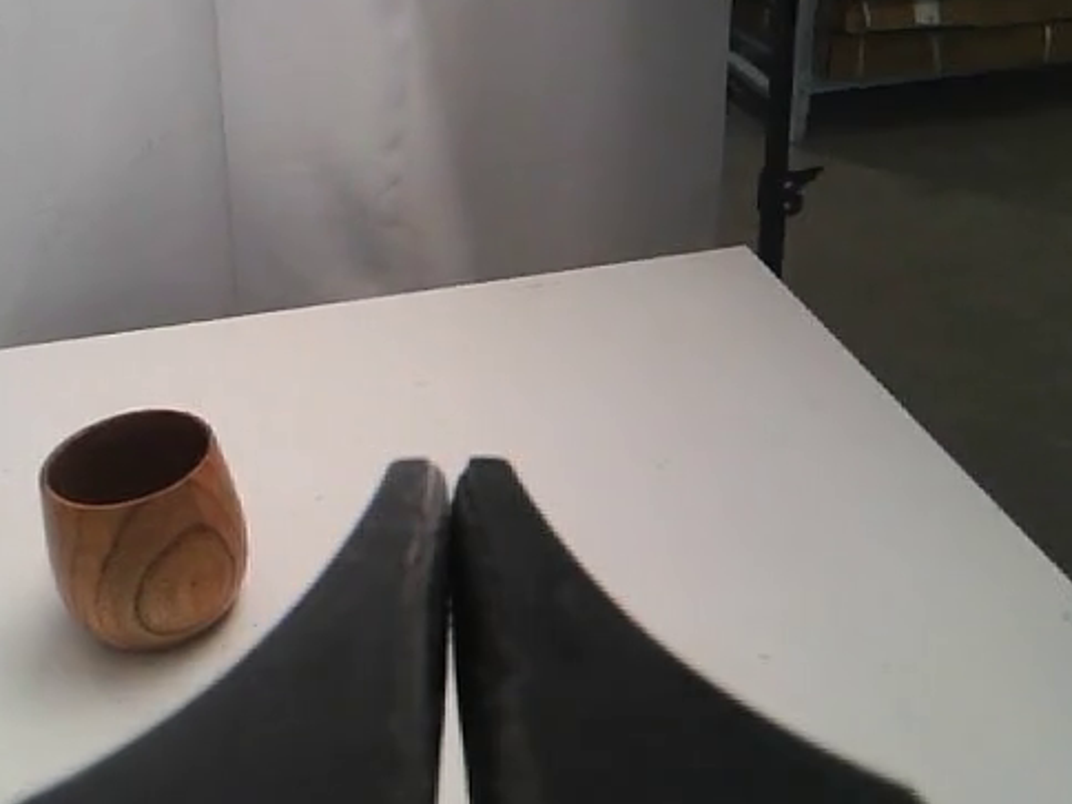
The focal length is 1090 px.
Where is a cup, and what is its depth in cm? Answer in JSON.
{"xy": [147, 530], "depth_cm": 40.3}
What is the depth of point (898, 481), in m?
0.502
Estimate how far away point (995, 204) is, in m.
2.817
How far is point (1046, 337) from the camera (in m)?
2.232
